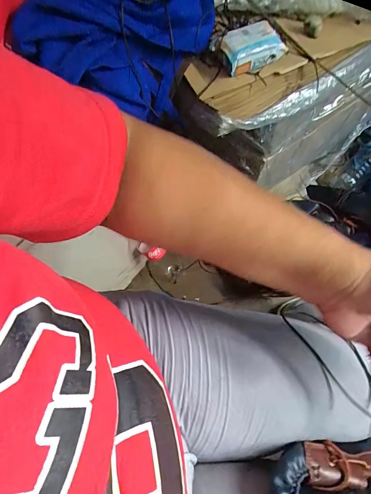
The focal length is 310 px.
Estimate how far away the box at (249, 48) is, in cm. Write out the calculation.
Edges: (225, 62), (282, 41)
True span ~ 8.1 cm
Apparent span = sqrt((282 - 225)**2 + (62 - 41)**2) = 61 px
Distance from the camera = focal length * true span / apparent span = 310 * 8.1 / 61 = 41.2 cm
